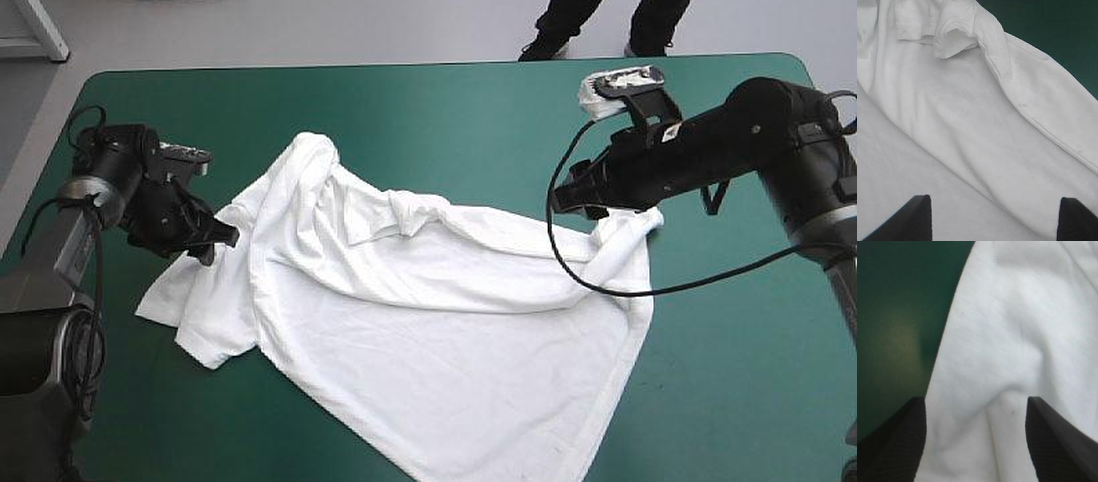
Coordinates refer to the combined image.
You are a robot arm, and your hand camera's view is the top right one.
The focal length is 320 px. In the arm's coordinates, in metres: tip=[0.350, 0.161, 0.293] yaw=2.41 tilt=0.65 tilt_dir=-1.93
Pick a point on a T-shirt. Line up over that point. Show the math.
T-shirt: at (947, 157)
Going straight down, the gripper lands at: (1046, 215)
Error right in the image: about -0.107 m
Error up in the image: about 0.060 m
Image right, in the arm's axes = (cos(yaw), sin(yaw)) = (cos(2.41), sin(2.41)) = (-0.744, 0.668)
Image up, in the arm's axes = (-sin(yaw), cos(yaw)) = (-0.668, -0.744)
Move = error right * image right + error up * image up = -0.107 * (-0.744, 0.668) + 0.060 * (-0.668, -0.744) = (0.040, -0.116) m
Target = tip + move = (0.350, 0.161) + (0.040, -0.116) = (0.390, 0.045) m
Distance to move = sqrt(0.040^2 + (-0.116)^2) = 0.123 m
Lined up already (within 0.02 m)? 0.123 >= 0.02, so no
